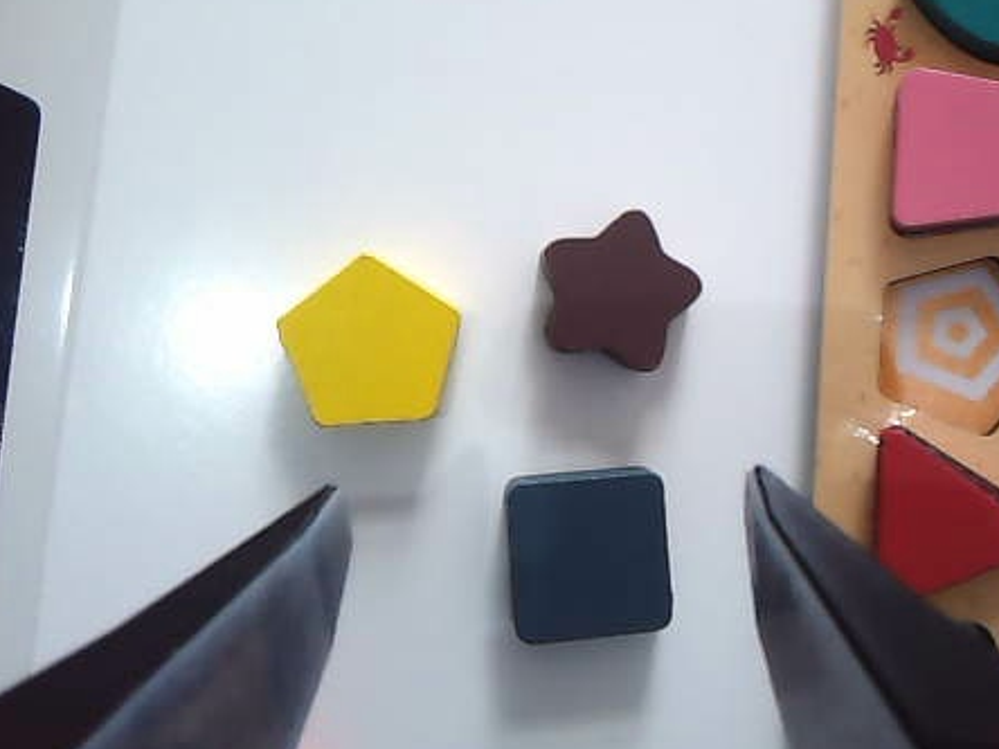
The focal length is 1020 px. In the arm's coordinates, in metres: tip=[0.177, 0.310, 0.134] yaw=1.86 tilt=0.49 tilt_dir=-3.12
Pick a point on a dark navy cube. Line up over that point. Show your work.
Dark navy cube: pixel (583, 529)
Going straight down, the gripper lands at: (495, 453)
Offset right in the image ≈ 0.018 m
Offset up in the image ≈ -0.014 m
Image right, in the arm's axes = (cos(yaw), sin(yaw)) = (cos(1.86), sin(1.86)) = (-0.285, 0.958)
Image up, in the arm's axes = (-sin(yaw), cos(yaw)) = (-0.958, -0.285)
Move = offset right * image right + offset up * image up = 0.018 * (-0.285, 0.958) + (-0.014) * (-0.958, -0.285) = (0.008, 0.021) m
Goal = tip + move = (0.177, 0.310) + (0.008, 0.021) = (0.185, 0.331) m
Distance to move = sqrt(0.008^2 + 0.021^2) = 0.022 m
Lined up to begin with (within 0.02 m)? 0.022 >= 0.02, so no
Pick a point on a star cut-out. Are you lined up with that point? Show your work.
Star cut-out: pixel (619, 289)
Going straight down, the gripper lands at: (495, 453)
Offset right in the image ≈ 0.022 m
Offset up in the image ≈ 0.036 m
Image right, in the arm's axes = (cos(yaw), sin(yaw)) = (cos(1.86), sin(1.86)) = (-0.285, 0.958)
Image up, in the arm's axes = (-sin(yaw), cos(yaw)) = (-0.958, -0.285)
Move = offset right * image right + offset up * image up = 0.022 * (-0.285, 0.958) + 0.036 * (-0.958, -0.285) = (-0.041, 0.011) m
Goal = tip + move = (0.177, 0.310) + (-0.041, 0.011) = (0.136, 0.321) m
Distance to move = sqrt((-0.041)^2 + 0.011^2) = 0.042 m
Lined up (within 0.02 m)? 0.042 >= 0.02, so no
